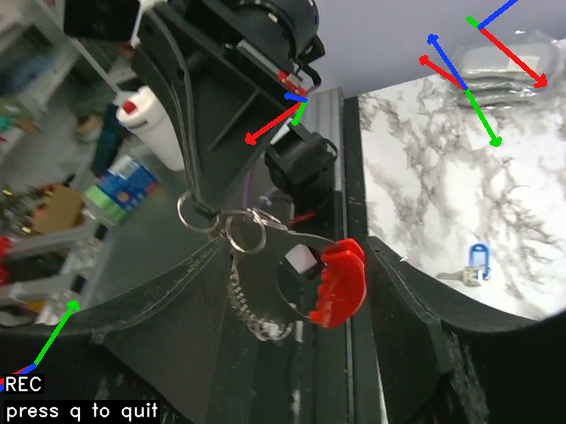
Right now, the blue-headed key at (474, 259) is forty centimetres from the gripper tips.
